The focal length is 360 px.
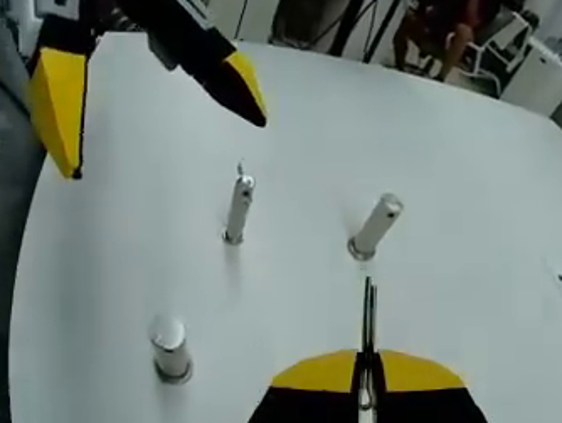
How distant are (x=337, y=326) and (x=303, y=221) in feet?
0.333

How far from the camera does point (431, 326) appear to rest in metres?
0.277

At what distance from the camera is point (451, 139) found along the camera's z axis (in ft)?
1.676

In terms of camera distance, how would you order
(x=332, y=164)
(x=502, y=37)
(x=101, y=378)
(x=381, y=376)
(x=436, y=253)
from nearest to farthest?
(x=381, y=376) < (x=101, y=378) < (x=436, y=253) < (x=332, y=164) < (x=502, y=37)

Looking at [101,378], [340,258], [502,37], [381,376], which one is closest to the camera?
[381,376]

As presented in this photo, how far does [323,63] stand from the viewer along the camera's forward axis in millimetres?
561

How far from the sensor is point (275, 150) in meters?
0.375

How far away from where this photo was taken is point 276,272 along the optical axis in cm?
28.1

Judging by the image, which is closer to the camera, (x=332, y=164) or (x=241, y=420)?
(x=241, y=420)

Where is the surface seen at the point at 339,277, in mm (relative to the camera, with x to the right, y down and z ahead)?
(47, 55, 291)

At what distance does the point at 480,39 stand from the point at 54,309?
2.511 metres

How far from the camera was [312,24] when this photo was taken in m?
2.201

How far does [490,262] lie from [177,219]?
32.7 centimetres

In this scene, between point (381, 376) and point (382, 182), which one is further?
point (382, 182)

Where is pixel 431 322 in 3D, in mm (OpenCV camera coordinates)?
(127, 98, 279)

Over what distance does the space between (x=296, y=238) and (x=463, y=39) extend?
213.1 cm

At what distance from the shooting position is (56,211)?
25.9 cm

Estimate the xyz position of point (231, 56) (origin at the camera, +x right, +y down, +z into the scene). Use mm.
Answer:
(-33, -92, 200)

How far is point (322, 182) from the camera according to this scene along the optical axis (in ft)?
1.189

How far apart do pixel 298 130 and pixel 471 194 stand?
0.243 metres

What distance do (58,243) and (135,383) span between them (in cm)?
12.3

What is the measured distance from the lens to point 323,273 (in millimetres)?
290
